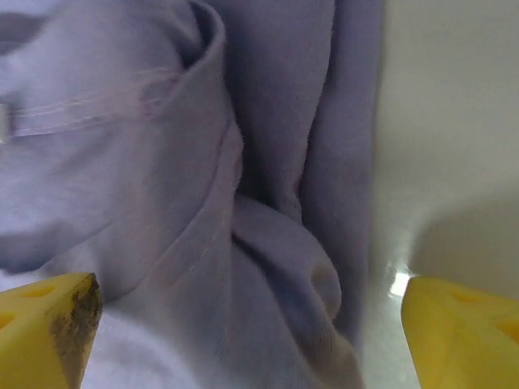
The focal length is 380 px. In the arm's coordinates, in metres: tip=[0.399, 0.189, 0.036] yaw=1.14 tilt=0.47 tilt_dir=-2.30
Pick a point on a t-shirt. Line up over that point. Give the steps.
T-shirt: at (258, 243)
Where the gripper would land: (251, 292)
Error right in the picture ≈ 0.001 m
Error up in the picture ≈ 0.013 m
Picture right, in the arm's axes = (cos(yaw), sin(yaw)) = (cos(1.14), sin(1.14)) = (0.418, 0.909)
Picture up, in the arm's axes = (-sin(yaw), cos(yaw)) = (-0.909, 0.418)
Move = error right · picture right + error up · picture up = 0.001 · (0.418, 0.909) + 0.013 · (-0.909, 0.418) = (-0.011, 0.006) m
New position = tip + move = (0.399, 0.189) + (-0.011, 0.006) = (0.388, 0.195) m
Length of the move = √((-0.011)² + 0.006²) = 0.013 m
Lined up before moving (within 0.02 m)? 0.013 < 0.02, so yes
